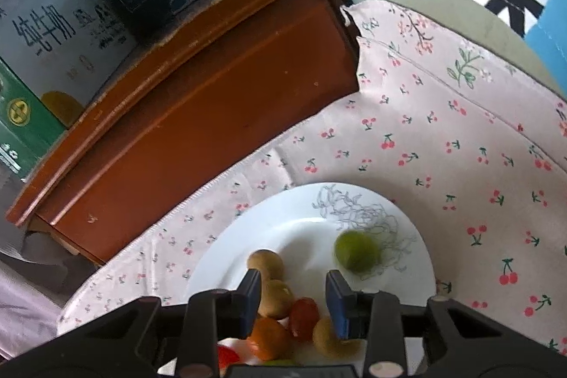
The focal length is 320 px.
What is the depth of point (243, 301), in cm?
10.3
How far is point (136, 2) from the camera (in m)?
0.416
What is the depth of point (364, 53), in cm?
29.4
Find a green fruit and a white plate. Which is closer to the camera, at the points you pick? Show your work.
Green fruit: at (356, 249), depth ≈ 20.8 cm
White plate: at (298, 223), depth ≈ 26.7 cm
Compare the depths: 20.8 < 26.7
Closer: green fruit
